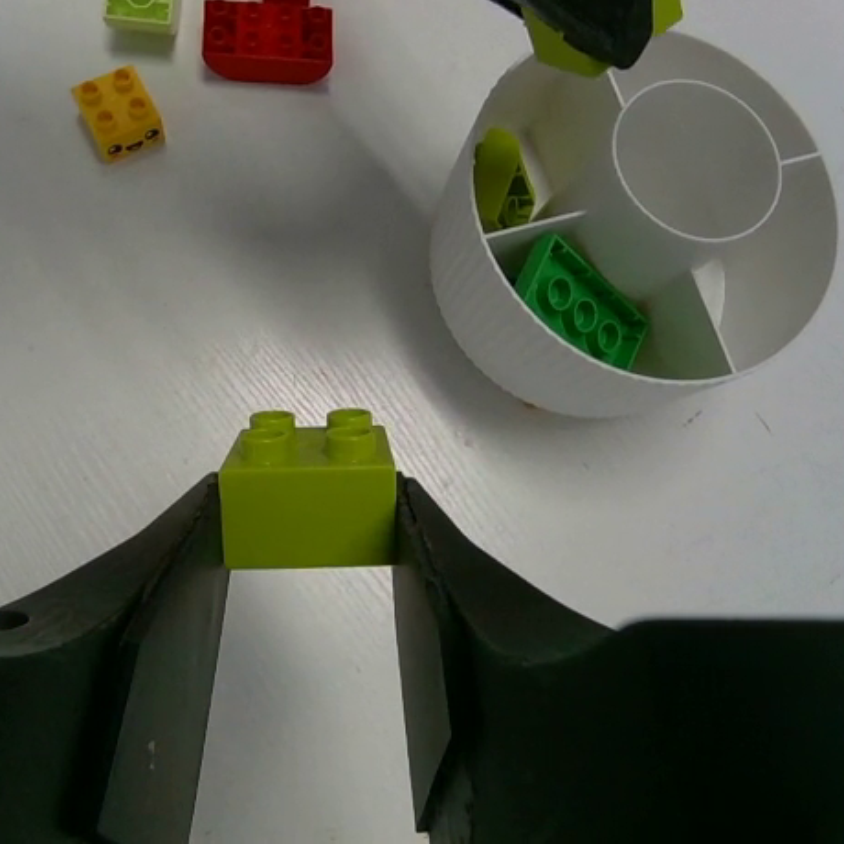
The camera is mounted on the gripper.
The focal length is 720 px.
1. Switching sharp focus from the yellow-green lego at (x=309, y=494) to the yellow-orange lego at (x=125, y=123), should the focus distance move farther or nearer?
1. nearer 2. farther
2
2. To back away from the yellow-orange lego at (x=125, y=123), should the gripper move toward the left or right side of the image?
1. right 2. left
1
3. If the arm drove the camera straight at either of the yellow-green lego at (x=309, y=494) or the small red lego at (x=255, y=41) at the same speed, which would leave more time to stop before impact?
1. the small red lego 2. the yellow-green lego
1
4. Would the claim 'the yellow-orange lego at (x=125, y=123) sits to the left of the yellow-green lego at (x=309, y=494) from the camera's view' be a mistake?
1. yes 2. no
2
